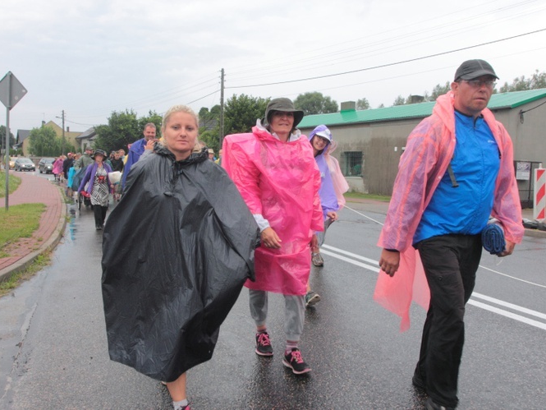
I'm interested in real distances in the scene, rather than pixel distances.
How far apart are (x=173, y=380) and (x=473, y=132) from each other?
2167 mm

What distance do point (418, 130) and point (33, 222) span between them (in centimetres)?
988

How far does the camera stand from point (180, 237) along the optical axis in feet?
8.49

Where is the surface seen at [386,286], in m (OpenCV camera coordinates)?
(0.75, 0.54, 3.17)

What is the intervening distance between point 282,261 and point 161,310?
97 centimetres

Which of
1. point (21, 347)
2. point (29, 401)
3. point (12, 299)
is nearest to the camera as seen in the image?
point (29, 401)

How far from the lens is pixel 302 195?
335cm

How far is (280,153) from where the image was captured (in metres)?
3.32

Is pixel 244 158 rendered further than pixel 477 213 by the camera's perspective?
Yes

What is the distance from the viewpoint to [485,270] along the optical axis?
691 centimetres

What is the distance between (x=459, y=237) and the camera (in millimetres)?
2727

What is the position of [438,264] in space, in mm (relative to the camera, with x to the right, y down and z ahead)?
(927, 330, 2674)

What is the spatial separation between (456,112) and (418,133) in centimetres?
28

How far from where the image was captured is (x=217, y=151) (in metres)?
42.6

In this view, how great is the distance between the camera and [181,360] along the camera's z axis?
8.34 feet

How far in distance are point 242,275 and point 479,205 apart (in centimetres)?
140

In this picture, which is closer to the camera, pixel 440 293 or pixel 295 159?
pixel 440 293

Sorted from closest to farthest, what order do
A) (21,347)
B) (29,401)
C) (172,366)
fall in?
(172,366) → (29,401) → (21,347)

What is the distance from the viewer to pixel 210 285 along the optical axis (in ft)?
8.32

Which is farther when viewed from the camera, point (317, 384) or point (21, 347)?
point (21, 347)

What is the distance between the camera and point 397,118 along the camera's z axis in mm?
24778

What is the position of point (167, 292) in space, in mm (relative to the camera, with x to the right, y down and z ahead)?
(-561, 465, 2554)

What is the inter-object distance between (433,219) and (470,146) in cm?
47
